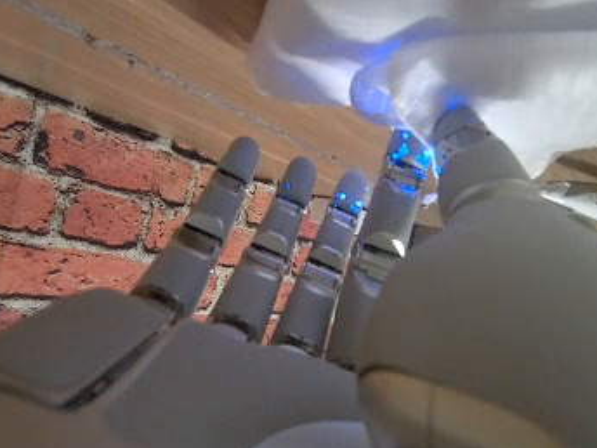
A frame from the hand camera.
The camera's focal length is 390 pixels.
Roughly how much farther back than the point at x=137, y=92 is the point at x=61, y=131? 0.133 meters.
Let me know the depth of the point at x=47, y=79. Close to 0.374 meters.
Okay, the point at x=165, y=186 versus the point at x=42, y=167: which one's closer to the camera? Looks like the point at x=42, y=167.
Is the separation between the point at x=104, y=4 and the camera under 0.078 meters? No.
what's the real distance the handkerchief at x=578, y=51 to the point at x=205, y=73 ~0.186 meters
From this vantage point, how far off is the handkerchief at x=578, y=51? I'd estimate 0.099 meters.
Depth estimate for the point at x=205, y=73, please. That's 0.232 meters.
